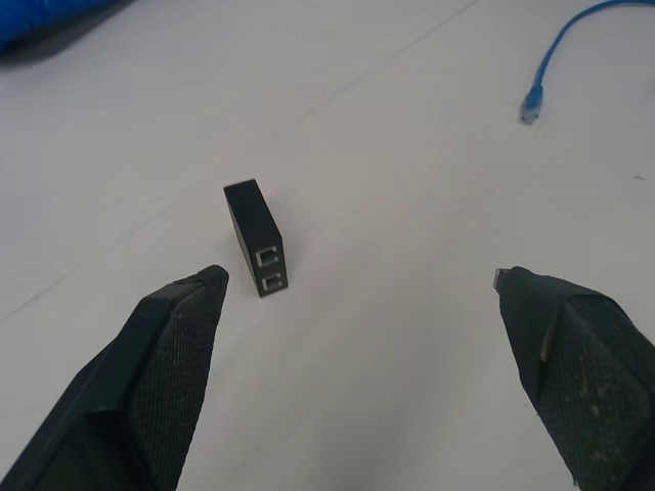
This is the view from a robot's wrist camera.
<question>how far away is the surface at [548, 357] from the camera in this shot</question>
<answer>8 cm</answer>
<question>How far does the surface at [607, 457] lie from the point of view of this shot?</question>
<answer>6 cm</answer>
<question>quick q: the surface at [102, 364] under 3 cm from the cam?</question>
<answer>no</answer>
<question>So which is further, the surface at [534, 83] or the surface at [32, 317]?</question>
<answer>the surface at [534, 83]</answer>
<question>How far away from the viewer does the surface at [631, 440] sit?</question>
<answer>6 cm</answer>
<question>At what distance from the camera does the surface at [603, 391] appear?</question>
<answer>6 cm</answer>
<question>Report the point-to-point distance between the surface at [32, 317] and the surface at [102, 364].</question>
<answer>22 cm</answer>
